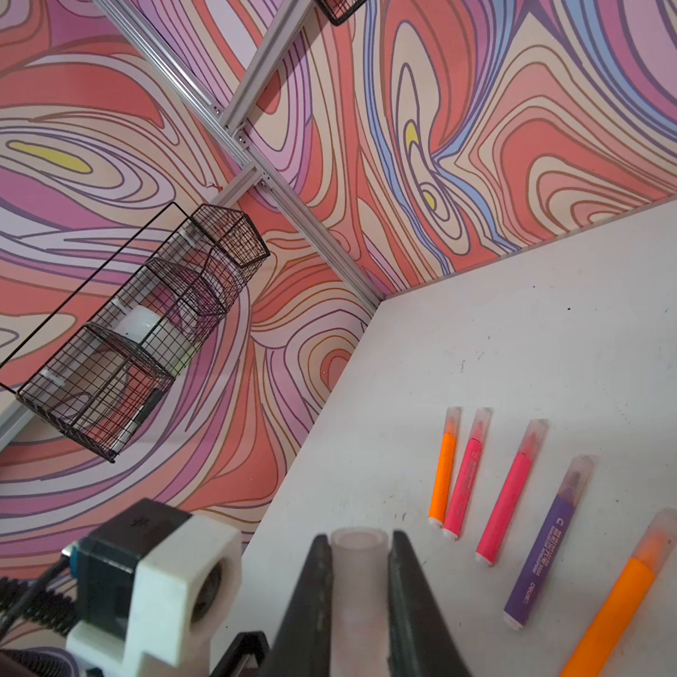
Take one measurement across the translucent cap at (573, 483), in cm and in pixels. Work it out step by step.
Physical span ≈ 4.0 cm
Edge pixels: (566, 500), (587, 456)
Span in pixels = √((587 - 566)² + (500 - 456)²) = 49 px
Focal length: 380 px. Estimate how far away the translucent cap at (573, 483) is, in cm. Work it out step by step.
Depth = focal length × physical span / span in pixels = 380 × 4.0 / 49 = 31.0 cm
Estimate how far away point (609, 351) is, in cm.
38.4
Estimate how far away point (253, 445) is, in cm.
71.2
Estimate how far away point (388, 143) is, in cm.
62.7
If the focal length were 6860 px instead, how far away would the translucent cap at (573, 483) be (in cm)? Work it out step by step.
Depth = focal length × physical span / span in pixels = 6860 × 4.0 / 49 = 560.0 cm
